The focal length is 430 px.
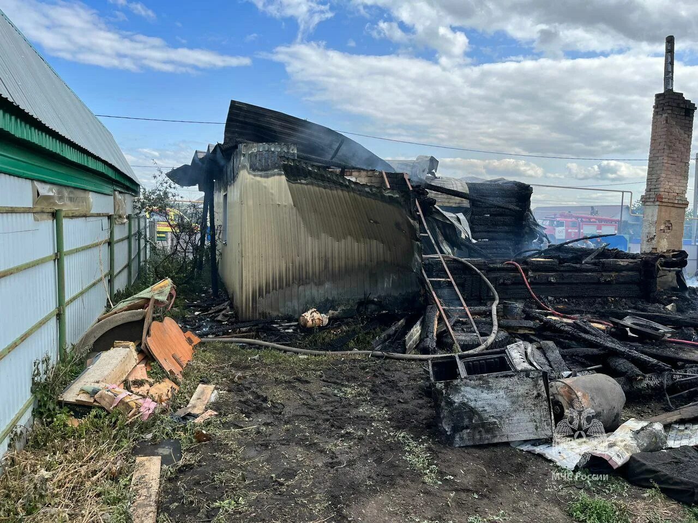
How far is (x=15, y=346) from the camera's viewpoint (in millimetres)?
3264

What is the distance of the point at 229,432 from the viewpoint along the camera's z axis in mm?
4094

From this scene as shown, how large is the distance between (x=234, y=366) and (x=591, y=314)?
666cm

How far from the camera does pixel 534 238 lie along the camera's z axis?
13312 mm

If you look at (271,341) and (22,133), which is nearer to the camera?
(22,133)

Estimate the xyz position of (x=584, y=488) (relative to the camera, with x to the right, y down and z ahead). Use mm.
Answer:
(1838, 1770, 3342)

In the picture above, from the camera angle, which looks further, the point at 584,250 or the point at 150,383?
the point at 584,250

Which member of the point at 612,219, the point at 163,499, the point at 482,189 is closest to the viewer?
the point at 163,499

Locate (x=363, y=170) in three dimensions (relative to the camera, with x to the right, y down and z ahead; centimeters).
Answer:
(31, -189, 888)

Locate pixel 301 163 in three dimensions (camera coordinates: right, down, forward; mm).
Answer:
(-844, -1741, 7586)

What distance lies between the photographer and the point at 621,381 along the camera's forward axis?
202 inches

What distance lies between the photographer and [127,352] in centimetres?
472

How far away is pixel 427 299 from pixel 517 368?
3.90 meters

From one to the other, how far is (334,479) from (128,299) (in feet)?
12.0

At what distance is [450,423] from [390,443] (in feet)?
1.92

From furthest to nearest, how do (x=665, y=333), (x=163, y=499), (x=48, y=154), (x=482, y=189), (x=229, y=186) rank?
(x=482, y=189), (x=229, y=186), (x=665, y=333), (x=48, y=154), (x=163, y=499)

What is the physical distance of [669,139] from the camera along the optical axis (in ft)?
38.0

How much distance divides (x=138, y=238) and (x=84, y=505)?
10121 mm

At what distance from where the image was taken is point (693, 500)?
3.05 metres

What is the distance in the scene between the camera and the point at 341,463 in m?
3.65

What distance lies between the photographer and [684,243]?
3091 centimetres

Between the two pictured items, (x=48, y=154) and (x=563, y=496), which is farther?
(x=48, y=154)

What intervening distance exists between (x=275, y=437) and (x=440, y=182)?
35.0 feet
